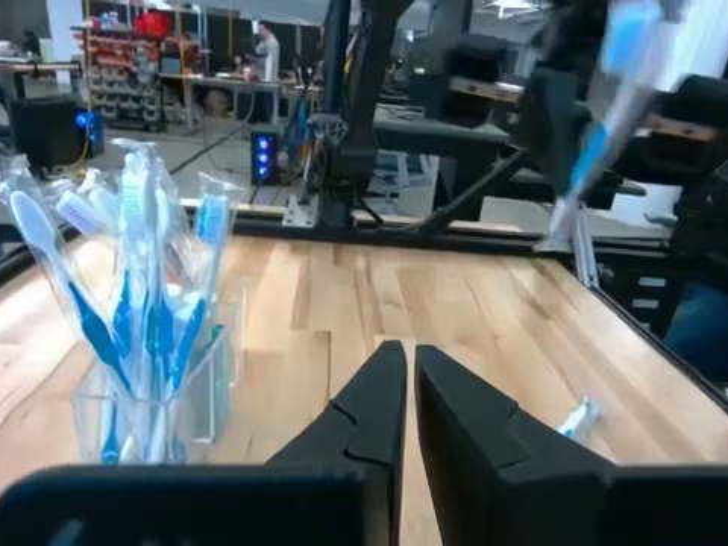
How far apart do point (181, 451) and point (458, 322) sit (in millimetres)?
329

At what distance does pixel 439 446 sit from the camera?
0.085 meters

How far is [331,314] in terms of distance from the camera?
539 millimetres

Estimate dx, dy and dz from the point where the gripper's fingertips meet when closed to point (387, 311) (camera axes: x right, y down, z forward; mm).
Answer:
(16, 24, 450)

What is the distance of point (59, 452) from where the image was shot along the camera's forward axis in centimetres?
32.9

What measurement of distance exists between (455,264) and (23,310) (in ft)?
1.722

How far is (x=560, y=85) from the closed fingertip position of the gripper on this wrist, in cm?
25.5

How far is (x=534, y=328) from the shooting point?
556mm

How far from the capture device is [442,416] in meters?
0.082

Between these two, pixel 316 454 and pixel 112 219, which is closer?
pixel 316 454

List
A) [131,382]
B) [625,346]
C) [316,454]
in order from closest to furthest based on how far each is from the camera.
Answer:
[316,454], [131,382], [625,346]

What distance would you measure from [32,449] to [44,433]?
0.054 ft

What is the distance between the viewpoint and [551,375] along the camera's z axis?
471 mm

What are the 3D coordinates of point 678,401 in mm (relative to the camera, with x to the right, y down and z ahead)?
(293, 119, 451)

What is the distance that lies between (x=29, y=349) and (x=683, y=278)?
92.1 centimetres

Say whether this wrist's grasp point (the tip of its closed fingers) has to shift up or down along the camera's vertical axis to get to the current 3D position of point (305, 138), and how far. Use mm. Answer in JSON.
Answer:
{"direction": "up", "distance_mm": 207}

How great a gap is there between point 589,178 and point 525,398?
0.791 feet

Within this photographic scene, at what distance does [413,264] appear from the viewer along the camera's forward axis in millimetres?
694

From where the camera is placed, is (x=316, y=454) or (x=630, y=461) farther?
(x=630, y=461)

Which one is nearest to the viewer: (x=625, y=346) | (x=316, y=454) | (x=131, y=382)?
(x=316, y=454)

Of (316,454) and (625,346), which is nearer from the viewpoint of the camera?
(316,454)

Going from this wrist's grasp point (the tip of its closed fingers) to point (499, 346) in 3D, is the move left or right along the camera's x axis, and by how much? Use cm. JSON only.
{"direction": "right", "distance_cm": 13.2}

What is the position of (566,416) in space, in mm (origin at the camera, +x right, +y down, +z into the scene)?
(173, 123, 416)

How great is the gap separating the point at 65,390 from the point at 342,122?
0.459m

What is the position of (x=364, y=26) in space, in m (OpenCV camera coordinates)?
(0.001, -0.302, 0.604)

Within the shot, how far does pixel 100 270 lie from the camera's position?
58.2 centimetres

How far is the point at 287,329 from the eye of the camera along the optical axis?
500 mm
